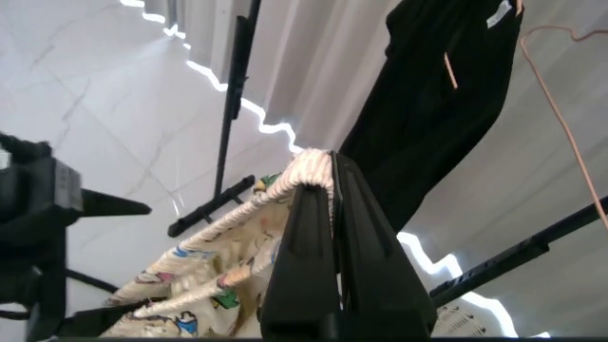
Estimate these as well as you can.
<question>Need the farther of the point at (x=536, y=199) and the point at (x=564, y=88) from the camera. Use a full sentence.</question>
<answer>Of the pair the point at (x=536, y=199) and the point at (x=564, y=88), the one farther out is the point at (x=536, y=199).</answer>
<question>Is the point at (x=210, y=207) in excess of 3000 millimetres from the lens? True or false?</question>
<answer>false</answer>
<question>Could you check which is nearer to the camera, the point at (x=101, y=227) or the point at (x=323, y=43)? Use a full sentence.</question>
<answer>Between the point at (x=101, y=227) and the point at (x=323, y=43), the one that comes first in depth is the point at (x=101, y=227).</answer>
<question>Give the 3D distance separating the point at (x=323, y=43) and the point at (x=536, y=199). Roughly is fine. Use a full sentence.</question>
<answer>The vector from the point at (x=323, y=43) to the point at (x=536, y=199) has a length of 938 millimetres.</answer>
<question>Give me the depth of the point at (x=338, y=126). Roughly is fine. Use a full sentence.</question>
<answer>The depth of the point at (x=338, y=126) is 1379 millimetres.</answer>
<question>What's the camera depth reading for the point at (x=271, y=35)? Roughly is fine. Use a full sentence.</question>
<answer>From the viewpoint of this photo, the point at (x=271, y=35) is 1356 millimetres away.</answer>
